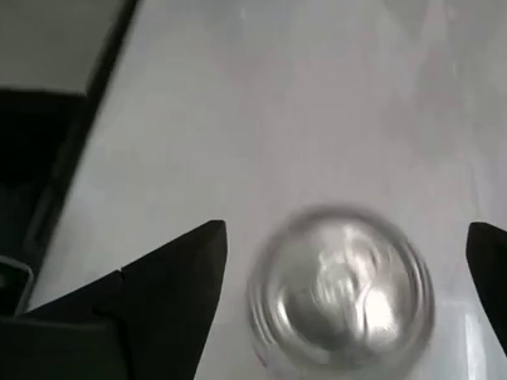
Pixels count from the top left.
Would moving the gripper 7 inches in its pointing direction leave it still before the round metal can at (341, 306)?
No.
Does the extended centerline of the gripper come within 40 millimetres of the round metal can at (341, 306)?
No.
